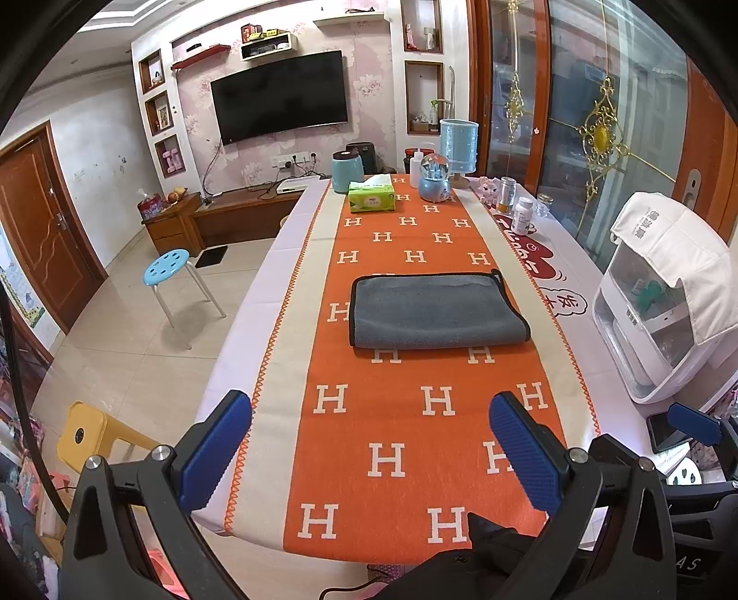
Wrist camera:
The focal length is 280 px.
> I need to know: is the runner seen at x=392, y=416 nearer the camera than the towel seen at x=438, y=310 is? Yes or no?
Yes
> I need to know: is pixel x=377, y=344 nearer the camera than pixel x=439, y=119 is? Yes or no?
Yes
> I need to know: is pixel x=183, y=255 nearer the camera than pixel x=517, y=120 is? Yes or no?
No
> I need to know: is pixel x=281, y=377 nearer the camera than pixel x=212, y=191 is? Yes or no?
Yes
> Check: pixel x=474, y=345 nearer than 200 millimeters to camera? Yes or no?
No
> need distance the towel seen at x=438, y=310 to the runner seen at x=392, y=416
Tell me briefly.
Looks like 204 millimeters.
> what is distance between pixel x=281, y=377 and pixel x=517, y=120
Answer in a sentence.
That's roughly 1411 millimeters.
